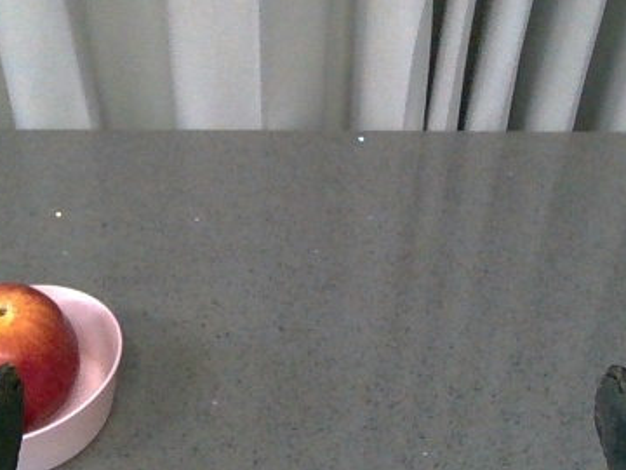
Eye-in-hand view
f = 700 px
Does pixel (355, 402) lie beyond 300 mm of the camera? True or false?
true
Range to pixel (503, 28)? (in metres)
approx. 0.665 m
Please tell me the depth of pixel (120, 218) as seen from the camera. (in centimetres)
approx. 57.8 cm
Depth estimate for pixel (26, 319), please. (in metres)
approx. 0.347 m
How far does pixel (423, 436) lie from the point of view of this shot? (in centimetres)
approx. 39.6 cm
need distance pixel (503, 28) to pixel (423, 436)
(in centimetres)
approx. 42.4 cm
